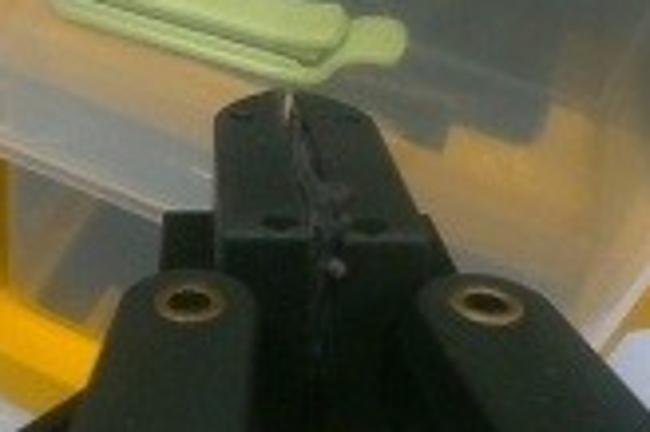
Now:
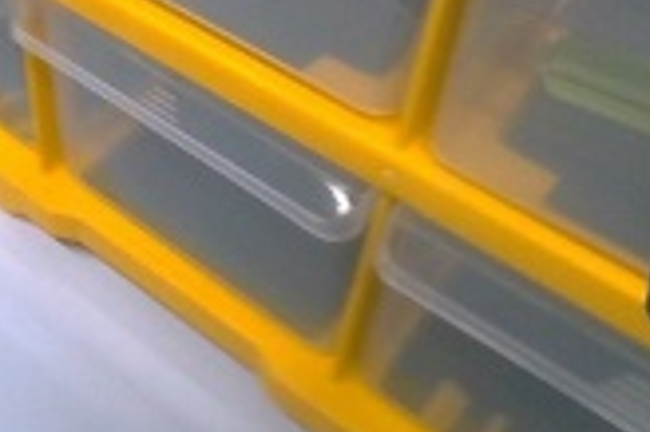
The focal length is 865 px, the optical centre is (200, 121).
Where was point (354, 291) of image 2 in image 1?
out of view
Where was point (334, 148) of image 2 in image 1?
out of view
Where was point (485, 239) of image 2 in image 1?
[79, 83]
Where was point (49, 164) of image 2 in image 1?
out of view
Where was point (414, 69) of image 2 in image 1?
out of view
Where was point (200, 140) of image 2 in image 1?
out of view
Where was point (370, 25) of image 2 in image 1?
out of view
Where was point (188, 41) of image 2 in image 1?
out of view
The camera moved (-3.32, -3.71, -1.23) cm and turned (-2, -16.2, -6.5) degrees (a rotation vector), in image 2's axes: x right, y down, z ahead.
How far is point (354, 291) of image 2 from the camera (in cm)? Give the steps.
In image 1: out of view, so can't triangulate
Estimated depth ≈ 21.8 cm
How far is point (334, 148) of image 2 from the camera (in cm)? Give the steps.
In image 1: out of view, so can't triangulate
Estimated depth ≈ 19.3 cm
